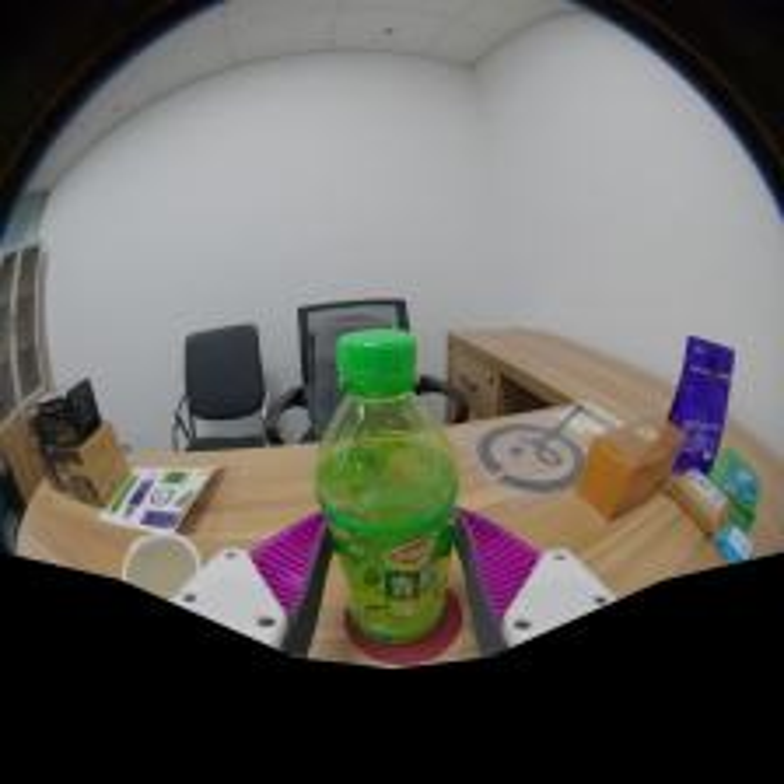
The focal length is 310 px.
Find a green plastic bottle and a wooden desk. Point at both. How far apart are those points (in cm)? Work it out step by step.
Green plastic bottle: at (386, 491), depth ≈ 10.4 cm
Wooden desk: at (579, 526), depth ≈ 24.5 cm
Difference in the image plane ≈ 21.7 cm
Depth difference = 24.5 - 10.4 = 14.1 cm
Straight-line distance = √(difference in the image plane² + depth difference²) = √(21.7² + 14.1²) = 25.9 cm
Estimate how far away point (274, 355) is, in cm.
144.5
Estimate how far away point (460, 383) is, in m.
1.16
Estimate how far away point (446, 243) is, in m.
1.43
